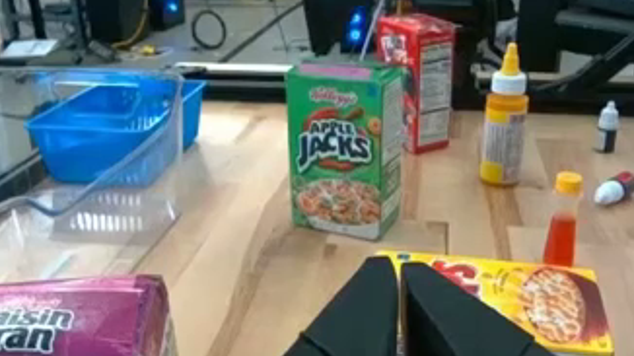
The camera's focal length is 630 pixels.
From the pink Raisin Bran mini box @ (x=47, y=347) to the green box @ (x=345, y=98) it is 307 millimeters.
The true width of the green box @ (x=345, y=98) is 85 millimeters.
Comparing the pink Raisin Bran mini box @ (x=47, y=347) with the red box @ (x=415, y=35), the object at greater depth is the red box.
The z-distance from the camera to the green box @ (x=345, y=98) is 453 millimeters.
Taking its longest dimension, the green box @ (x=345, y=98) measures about 135 millimeters.
